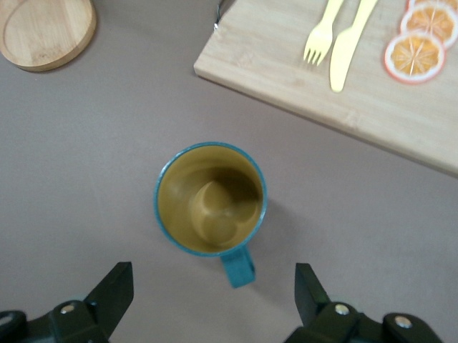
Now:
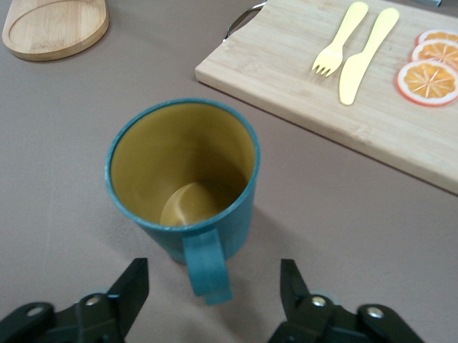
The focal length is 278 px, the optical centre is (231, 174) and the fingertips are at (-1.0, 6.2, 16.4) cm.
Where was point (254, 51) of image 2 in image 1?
[246, 38]
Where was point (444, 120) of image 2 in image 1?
[425, 97]
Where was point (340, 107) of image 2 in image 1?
[332, 94]
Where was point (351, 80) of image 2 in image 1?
[341, 63]
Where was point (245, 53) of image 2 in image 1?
[238, 42]
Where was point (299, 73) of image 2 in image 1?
[292, 60]
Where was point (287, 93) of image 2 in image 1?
[282, 85]
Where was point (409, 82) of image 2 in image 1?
[396, 60]
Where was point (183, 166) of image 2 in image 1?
[202, 176]
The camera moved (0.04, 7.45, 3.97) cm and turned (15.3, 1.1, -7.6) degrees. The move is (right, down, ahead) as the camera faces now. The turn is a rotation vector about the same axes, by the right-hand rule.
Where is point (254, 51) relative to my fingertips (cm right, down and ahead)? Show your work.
In image 1: (246, 38)
Lens distortion: small
With the camera's turn undone = (246, 38) rotated by (-15.3, -1.1, 7.6) degrees = (251, 124)
Parallax in y = 124 - 51 = 73 px
Pixels from centre = 124 - 174 = -50 px
Depth = (focal length · move down - pixels from centre · move ahead) / parallax = (278 · 7.45 - (-50) · 3.97) / 73 = (2071.1 - (-198.5)) / 73 = 2269.6 / 73 = 31.1 cm
Right of the camera = (x - centre x) · depth / focal length = (254 - 231) · 31.1 / 278 = 2.6 cm
Down from the camera = (y - centre y) · depth / focal length = (51 - 174) · 31.1 / 278 = -13.8 cm
From the fingertips = (right, down, depth) - fingertips = (2.6, -13.8, 31.1) - (-1.0, 6.2, 16.4) = (3.6, -20.0, 14.7) cm
Between the fingers? no
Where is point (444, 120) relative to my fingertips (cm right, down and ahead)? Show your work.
In image 1: (425, 97)
Lens distortion: small
With the camera's turn undone = (425, 97) rotated by (-15.3, -1.1, 7.6) degrees = (416, 198)
Parallax in y = 198 - 120 = 78 px
Pixels from centre = 198 - 174 = 24 px
Depth = (focal length · move down - pixels from centre · move ahead) / parallax = (278 · 7.45 - 24 · 3.97) / 78 = (2071.1 - 95.28) / 78 = 1975.82 / 78 = 25.3 cm
Right of the camera ≈ 19.6 cm
Down from the camera ≈ -5.0 cm
From the fingertips = (right, down, depth) - fingertips = (19.6, -5.0, 25.3) - (-1.0, 6.2, 16.4) = (20.6, -11.2, 8.9) cm
Between the fingers? no
